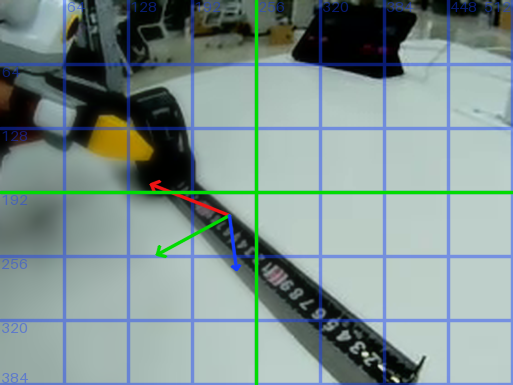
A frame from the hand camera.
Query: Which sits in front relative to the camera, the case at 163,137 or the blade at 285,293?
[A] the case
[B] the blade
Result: [B] the blade
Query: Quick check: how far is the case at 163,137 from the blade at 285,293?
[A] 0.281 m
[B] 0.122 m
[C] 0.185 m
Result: [C] 0.185 m
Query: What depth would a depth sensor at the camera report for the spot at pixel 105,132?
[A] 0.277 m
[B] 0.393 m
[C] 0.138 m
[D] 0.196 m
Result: [A] 0.277 m
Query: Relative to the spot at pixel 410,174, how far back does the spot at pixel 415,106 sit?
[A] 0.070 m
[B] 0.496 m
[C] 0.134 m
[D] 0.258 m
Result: [C] 0.134 m
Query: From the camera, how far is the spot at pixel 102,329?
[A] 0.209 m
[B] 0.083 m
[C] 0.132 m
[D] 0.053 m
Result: [A] 0.209 m
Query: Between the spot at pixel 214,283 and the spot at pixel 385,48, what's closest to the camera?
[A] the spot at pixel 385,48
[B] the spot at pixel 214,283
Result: [B] the spot at pixel 214,283
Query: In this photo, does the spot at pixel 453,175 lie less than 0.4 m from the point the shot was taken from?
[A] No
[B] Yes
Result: [B] Yes
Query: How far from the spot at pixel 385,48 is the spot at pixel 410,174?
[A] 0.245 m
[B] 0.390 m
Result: [B] 0.390 m
